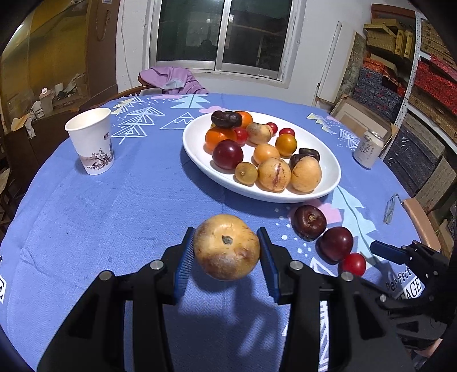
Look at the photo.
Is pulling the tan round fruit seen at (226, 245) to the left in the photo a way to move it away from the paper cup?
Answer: no
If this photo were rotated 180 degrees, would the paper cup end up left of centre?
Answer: no
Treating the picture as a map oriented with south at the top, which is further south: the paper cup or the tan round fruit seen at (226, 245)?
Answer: the paper cup
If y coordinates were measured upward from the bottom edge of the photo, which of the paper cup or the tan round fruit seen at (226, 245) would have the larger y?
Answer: the paper cup
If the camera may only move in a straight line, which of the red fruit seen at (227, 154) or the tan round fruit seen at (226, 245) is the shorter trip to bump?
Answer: the tan round fruit
